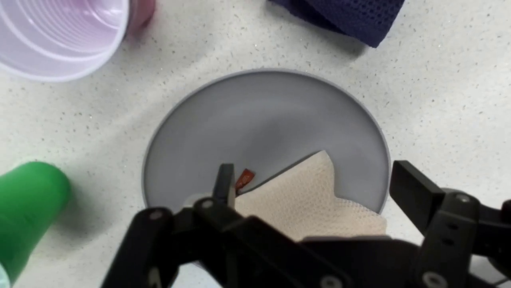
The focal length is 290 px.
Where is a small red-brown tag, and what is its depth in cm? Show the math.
Position in the image: (244, 179)
Edges: (237, 190), (250, 170)
Size in the image = √((250 - 237)² + (190 - 170)²) = 24 px
True size ≈ 2.7 cm
Distance from the camera = focal length × true size / size in the image = 290 × 2.7 / 24 = 32.6 cm
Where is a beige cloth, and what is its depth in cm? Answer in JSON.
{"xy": [298, 196], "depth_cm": 29.4}
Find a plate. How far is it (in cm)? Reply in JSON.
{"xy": [260, 107], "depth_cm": 28.7}
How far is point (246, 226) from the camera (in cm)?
9.3
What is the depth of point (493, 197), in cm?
35.3
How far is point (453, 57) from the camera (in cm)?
28.0
